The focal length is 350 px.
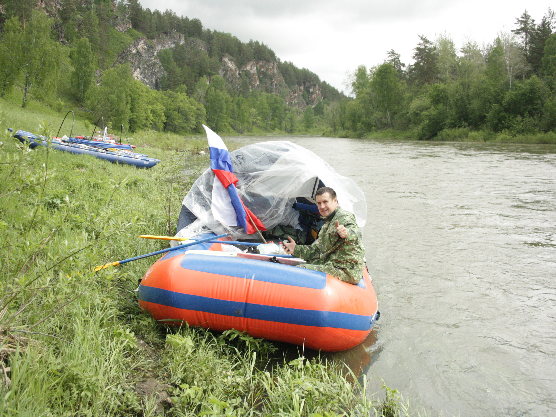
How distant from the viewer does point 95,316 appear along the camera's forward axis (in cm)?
315

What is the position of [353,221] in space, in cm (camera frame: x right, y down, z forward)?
(80, 14, 375)

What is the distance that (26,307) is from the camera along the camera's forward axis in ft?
9.08

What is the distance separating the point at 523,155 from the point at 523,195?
452 inches

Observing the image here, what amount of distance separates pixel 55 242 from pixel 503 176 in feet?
47.4

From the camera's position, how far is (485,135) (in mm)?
31600

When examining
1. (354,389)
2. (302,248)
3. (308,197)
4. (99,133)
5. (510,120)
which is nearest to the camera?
(354,389)

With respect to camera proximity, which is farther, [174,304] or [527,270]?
[527,270]

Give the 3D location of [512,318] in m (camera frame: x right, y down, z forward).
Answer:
(2.93, 1.37, 4.38)

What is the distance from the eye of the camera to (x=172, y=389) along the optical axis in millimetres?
2684

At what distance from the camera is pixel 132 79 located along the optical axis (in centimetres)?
4323

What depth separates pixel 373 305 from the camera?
3.75 metres

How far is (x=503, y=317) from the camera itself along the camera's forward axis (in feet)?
14.5

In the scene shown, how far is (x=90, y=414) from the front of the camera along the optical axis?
220 centimetres

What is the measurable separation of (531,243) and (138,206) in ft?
24.8

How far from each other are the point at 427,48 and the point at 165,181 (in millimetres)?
53581

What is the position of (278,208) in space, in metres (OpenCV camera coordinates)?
(0.01, 0.01, 5.32)

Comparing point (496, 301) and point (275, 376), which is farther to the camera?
point (496, 301)

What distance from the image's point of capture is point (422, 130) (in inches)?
1556

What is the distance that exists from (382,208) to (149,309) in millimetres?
7278

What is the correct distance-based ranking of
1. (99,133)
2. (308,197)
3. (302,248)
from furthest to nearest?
(99,133) > (308,197) > (302,248)

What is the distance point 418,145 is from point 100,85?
33.3 m

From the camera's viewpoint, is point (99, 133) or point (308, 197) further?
point (99, 133)
